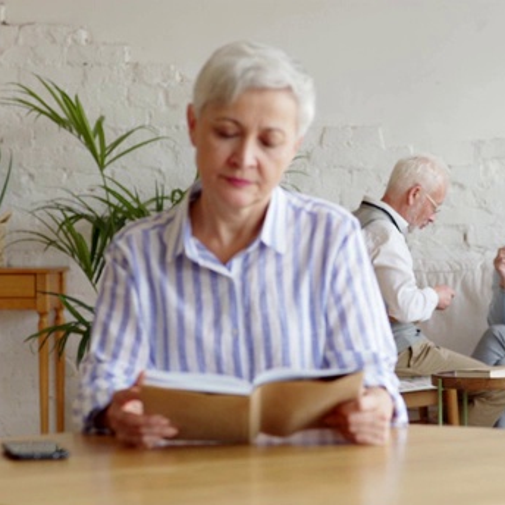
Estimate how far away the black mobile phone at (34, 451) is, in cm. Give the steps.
Edges: (1, 450), (67, 450)
True size across the view ≈ 8.1 cm
Apparent size = 67 − 1 = 66 px
Focal length ≈ 1410 px
Distance = focal length × true size ÷ apparent size = 1410 × 8.1 ÷ 66 = 173.0 cm
